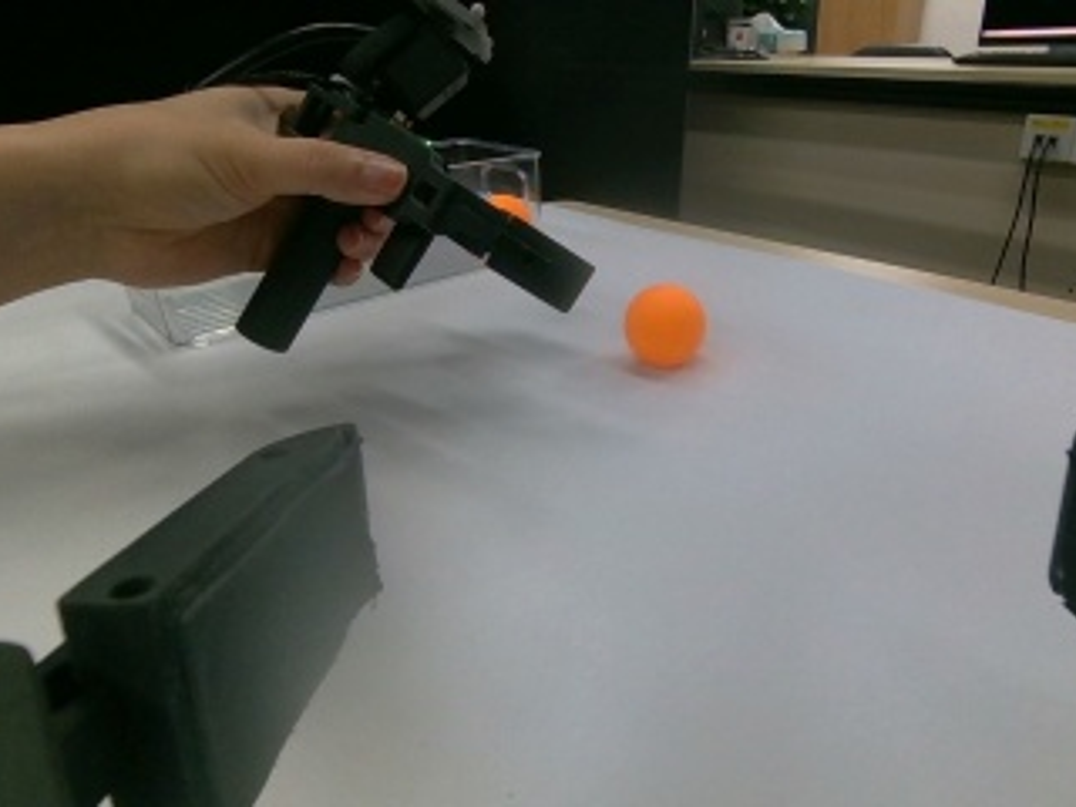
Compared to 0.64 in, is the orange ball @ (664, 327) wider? yes
